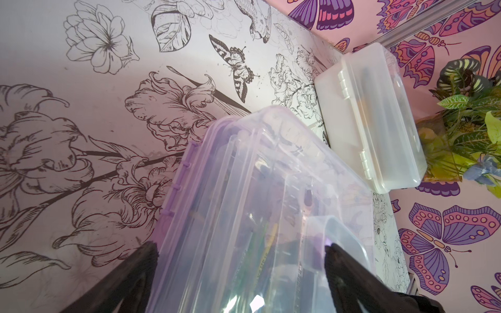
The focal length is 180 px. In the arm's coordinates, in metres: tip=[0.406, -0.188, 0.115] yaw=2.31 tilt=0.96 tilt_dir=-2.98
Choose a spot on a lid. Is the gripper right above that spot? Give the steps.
Lid: at (361, 90)
Going straight down, the gripper lands at: (179, 233)
Error right in the image ≈ 0.291 m
Error up in the image ≈ 0.222 m
Image right, in the arm's axes = (cos(yaw), sin(yaw)) = (cos(2.31), sin(2.31)) = (-0.674, 0.739)
Image up, in the arm's axes = (-sin(yaw), cos(yaw)) = (-0.739, -0.674)
Move = error right × image right + error up × image up = 0.291 × (-0.674, 0.739) + 0.222 × (-0.739, -0.674) = (-0.360, 0.065) m
New position = tip + move = (0.406, -0.188) + (-0.360, 0.065) = (0.046, -0.123) m
Distance to move = √((-0.360)² + 0.065²) = 0.366 m
Lined up (within 0.02 m)? 0.366 ≥ 0.02, so no
